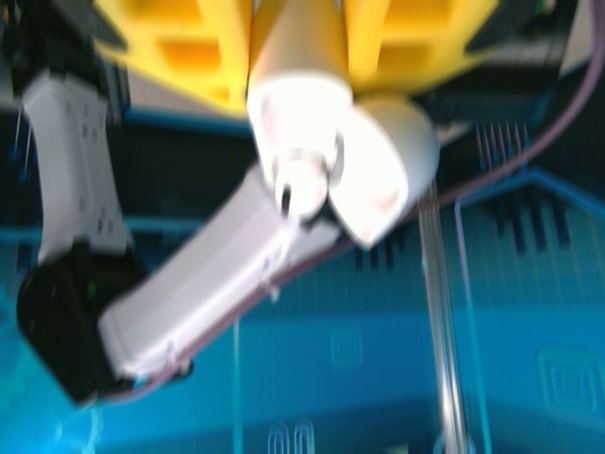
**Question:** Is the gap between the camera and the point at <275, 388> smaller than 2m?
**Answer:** yes

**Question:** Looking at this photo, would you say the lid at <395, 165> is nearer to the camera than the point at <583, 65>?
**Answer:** yes

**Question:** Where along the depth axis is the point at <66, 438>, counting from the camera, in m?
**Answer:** about 0.60m

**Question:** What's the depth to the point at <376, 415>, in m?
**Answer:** about 0.80m

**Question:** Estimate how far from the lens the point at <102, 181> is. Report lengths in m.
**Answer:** about 0.35m

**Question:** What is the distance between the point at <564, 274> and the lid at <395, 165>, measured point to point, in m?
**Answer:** about 0.75m

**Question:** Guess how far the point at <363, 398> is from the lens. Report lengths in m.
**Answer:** about 0.80m

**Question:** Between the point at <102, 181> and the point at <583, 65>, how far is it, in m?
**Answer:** about 0.77m

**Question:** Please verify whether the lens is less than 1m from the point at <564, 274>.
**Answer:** yes

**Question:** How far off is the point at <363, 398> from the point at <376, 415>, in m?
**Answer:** about 0.05m

